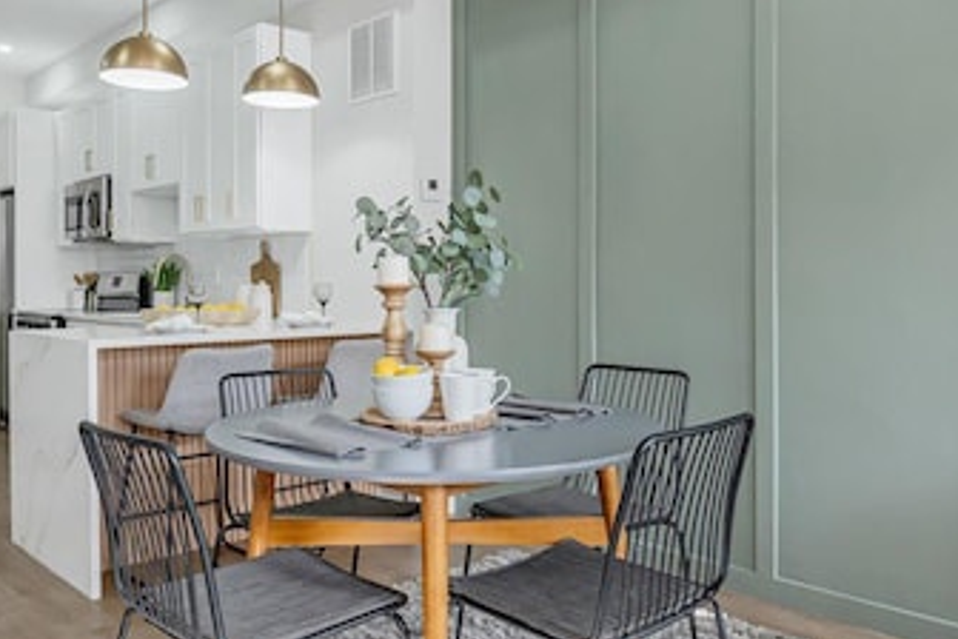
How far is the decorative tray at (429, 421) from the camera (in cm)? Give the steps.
Edge pixels: (356, 421), (495, 423)
Actual size ≈ 31.9 cm
Apparent size = √((495 − 356)² + (423 − 421)²) = 139 px
Focal length ≈ 870 px
Depth = focal length × actual size / apparent size = 870 × 31.9 / 139 = 199.7 cm
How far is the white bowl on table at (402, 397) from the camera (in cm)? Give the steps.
Edge pixels: (372, 394), (433, 394)
Actual size ≈ 13.8 cm
Apparent size = 433 − 372 = 61 px
Depth = focal length × actual size / apparent size = 870 × 13.8 / 61 = 196.8 cm
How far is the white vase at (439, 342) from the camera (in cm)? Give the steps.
Edge pixels: (442, 308), (442, 369)
Actual size ≈ 15.2 cm
Apparent size = 369 − 308 = 61 px
Depth = focal length × actual size / apparent size = 870 × 15.2 / 61 = 216.8 cm
